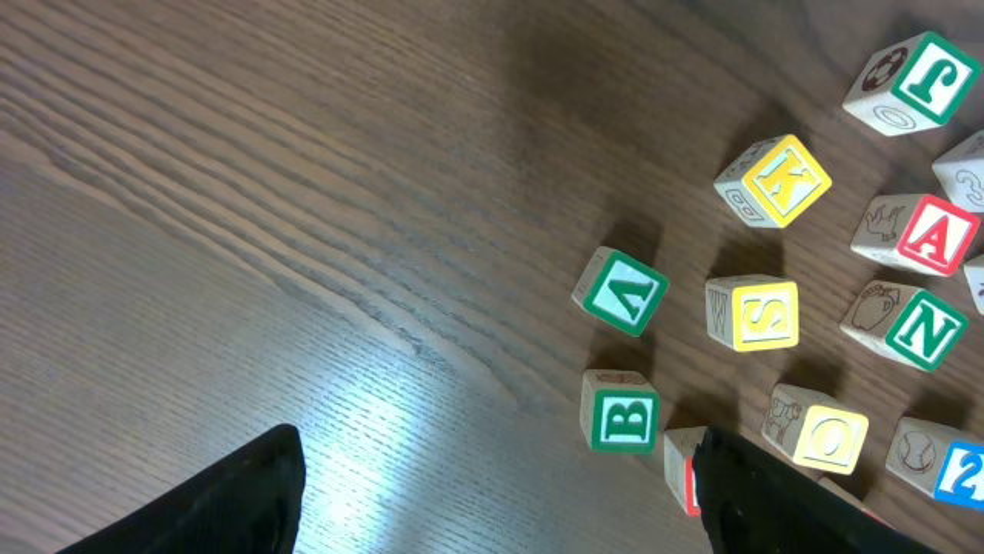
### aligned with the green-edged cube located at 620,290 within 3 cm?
no

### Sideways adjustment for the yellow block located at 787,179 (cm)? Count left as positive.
-12.9

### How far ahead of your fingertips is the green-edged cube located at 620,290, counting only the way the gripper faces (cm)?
12.7

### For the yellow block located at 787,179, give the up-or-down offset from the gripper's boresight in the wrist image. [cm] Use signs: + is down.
-1.5

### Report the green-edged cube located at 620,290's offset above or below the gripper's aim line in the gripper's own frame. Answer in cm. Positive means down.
3.1

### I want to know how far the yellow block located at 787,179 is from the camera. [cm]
21.7

